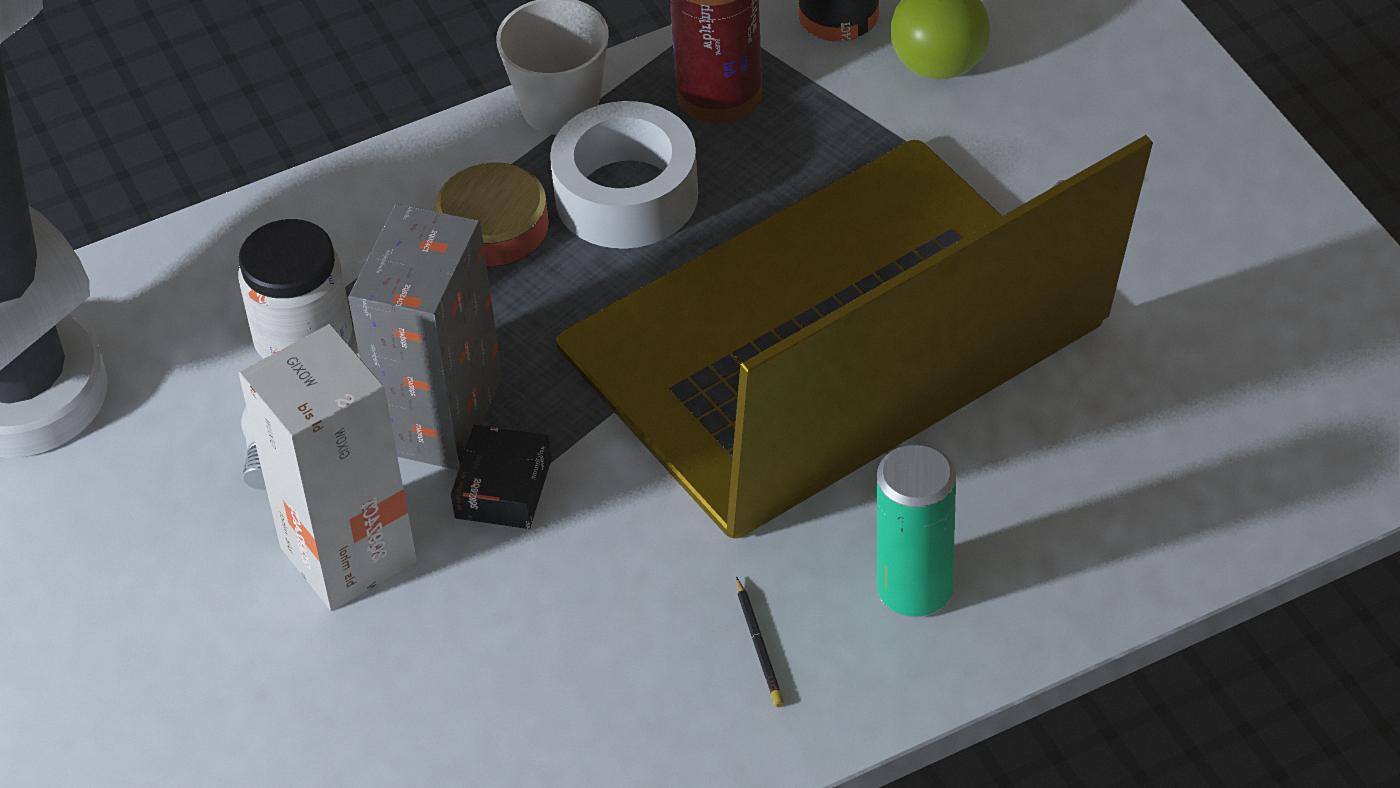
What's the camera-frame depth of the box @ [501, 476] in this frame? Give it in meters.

2.28 m

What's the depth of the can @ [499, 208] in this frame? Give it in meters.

2.44 m

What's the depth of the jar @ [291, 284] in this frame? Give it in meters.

2.32 m

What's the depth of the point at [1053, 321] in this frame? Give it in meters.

2.33 m

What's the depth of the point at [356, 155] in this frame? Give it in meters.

2.54 m

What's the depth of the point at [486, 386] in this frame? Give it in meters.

2.34 m

